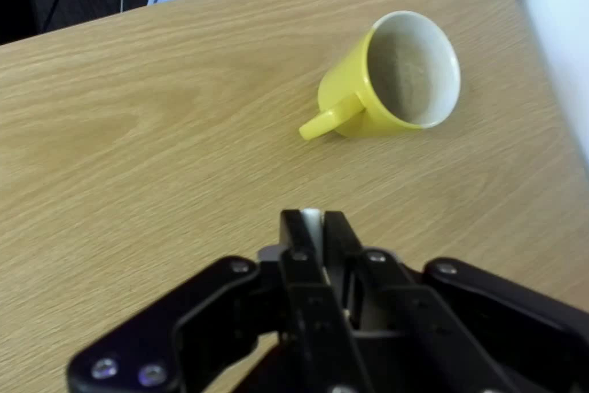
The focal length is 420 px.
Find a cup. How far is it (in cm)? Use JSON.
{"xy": [389, 89], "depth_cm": 43.1}
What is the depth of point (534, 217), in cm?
53.3
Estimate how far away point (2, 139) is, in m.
0.328
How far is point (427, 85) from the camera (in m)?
0.392
